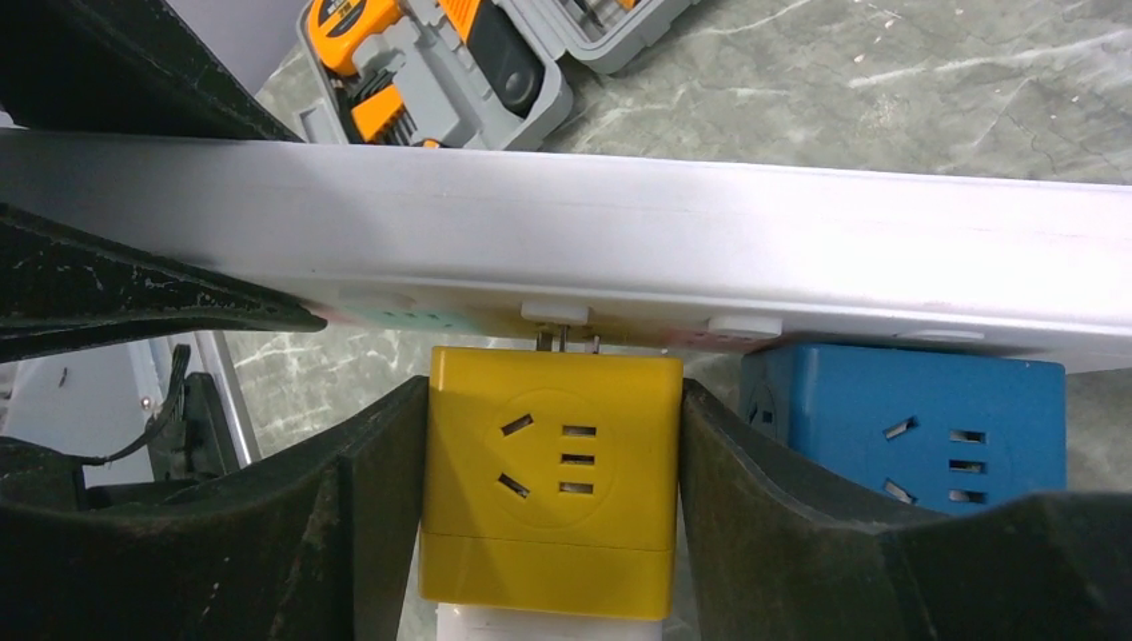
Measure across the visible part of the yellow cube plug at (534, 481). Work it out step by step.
Real size ≈ 5.7 cm
Opposite edges: (425, 474), (675, 490)
Size in the image = √((675 - 425)² + (490 - 474)²) = 251 px
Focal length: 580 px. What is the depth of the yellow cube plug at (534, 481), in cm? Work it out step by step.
Distance = focal length × real size / size in the image = 580 × 5.7 / 251 = 13.2 cm
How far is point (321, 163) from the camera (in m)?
0.119
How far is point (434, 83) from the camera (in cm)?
31.0
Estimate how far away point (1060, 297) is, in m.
0.106
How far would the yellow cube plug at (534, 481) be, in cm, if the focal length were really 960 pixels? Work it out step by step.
Distance = focal length × real size / size in the image = 960 × 5.7 / 251 = 21.8 cm
